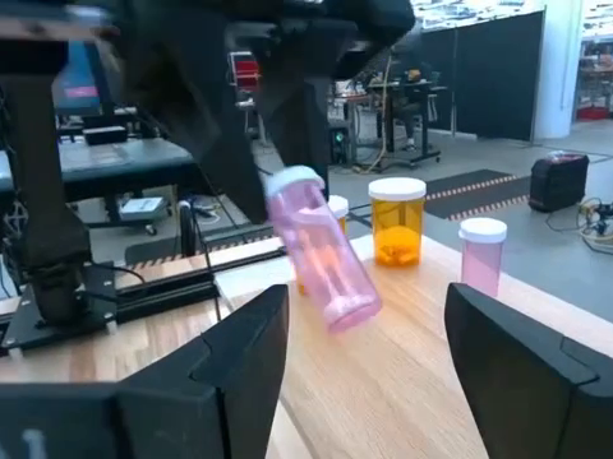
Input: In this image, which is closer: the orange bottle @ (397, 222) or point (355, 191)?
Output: The orange bottle @ (397, 222), by the look of it.
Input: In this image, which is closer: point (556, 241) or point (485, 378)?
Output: Point (485, 378), by the look of it.
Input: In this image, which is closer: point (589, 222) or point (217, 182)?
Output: Point (217, 182), by the look of it.
